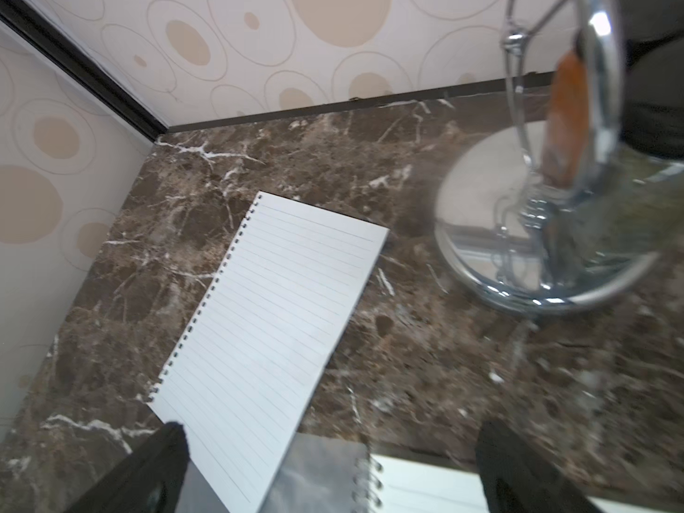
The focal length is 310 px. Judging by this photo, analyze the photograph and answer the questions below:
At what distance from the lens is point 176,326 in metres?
0.35

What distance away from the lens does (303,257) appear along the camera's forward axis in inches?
12.45

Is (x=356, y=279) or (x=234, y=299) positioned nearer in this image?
(x=356, y=279)

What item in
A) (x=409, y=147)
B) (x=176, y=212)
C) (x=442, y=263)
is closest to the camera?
(x=442, y=263)

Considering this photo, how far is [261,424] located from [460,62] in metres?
0.38

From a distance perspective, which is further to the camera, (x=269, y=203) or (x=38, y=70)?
(x=38, y=70)

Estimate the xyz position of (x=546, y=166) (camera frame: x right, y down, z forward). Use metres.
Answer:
(0.131, -0.054, 0.206)

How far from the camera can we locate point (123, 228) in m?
0.48

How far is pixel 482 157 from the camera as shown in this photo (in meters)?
0.26

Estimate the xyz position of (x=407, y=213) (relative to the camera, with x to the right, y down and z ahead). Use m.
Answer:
(0.060, -0.036, 0.290)

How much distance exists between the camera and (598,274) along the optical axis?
0.20m

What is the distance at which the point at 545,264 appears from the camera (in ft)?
0.70

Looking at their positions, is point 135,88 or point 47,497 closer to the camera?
point 47,497

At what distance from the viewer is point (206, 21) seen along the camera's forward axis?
1.215 ft

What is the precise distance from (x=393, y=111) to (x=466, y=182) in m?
0.13

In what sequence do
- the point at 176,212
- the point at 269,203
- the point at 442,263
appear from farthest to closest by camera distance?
the point at 176,212, the point at 269,203, the point at 442,263

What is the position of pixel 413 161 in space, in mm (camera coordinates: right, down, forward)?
(69, -86, 308)

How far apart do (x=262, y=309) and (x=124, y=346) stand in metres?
0.20

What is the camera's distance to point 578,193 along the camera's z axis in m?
0.16

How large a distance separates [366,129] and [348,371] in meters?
0.24

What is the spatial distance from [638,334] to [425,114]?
0.24m

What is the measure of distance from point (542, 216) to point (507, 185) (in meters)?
0.04

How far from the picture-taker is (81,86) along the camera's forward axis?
0.49 meters
